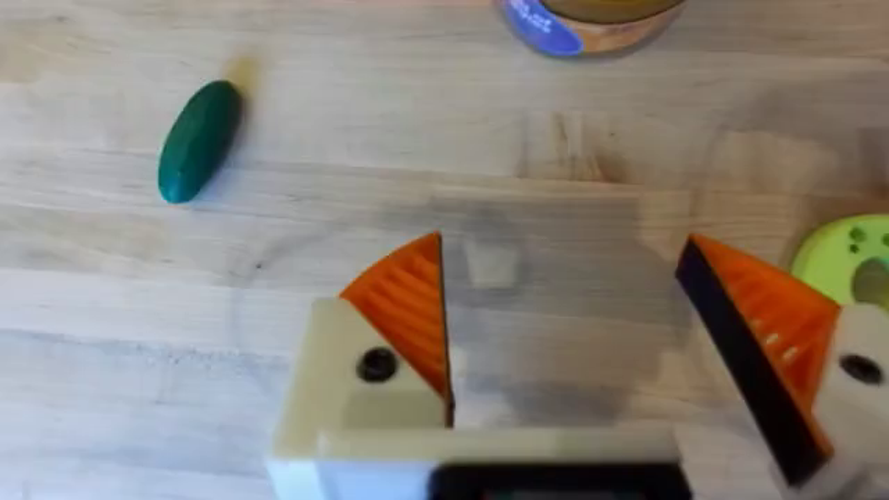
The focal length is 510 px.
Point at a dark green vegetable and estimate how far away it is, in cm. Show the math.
Position in the image: (204, 127)
Opposite edges: (167, 199), (231, 84)
Span in pixels = √((231 - 167)² + (199 - 84)²) = 132 px
Physical span ≈ 9.4 cm
Distance from the camera = focal length × physical span / span in pixels = 510 × 9.4 / 132 = 36.3 cm
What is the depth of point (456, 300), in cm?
35.0
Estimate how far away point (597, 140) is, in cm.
35.7
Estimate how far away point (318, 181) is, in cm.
37.0
